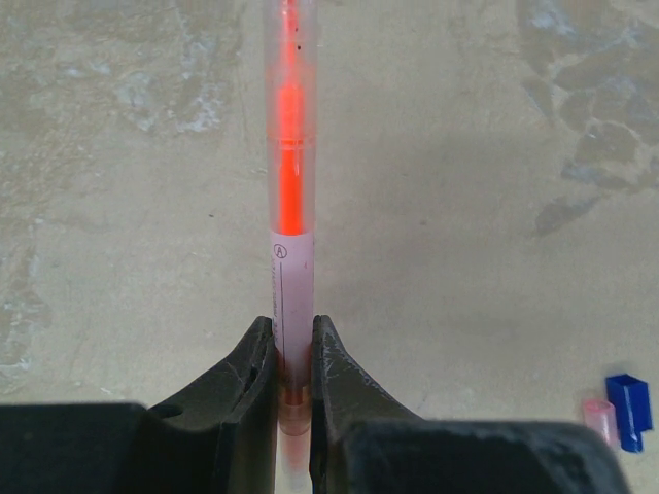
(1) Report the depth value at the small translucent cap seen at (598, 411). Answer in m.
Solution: Roughly 0.201 meters.
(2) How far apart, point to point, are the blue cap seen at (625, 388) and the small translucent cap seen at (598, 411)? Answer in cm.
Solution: Roughly 1.6 centimeters.
